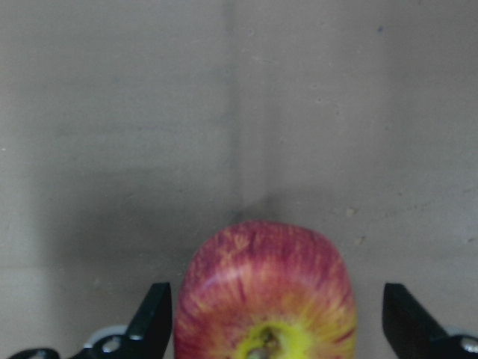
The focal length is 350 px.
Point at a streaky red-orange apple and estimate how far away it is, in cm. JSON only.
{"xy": [264, 299], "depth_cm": 10.4}
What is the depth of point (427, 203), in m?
0.156
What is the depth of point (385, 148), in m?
0.153
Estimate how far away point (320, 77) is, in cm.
14.9
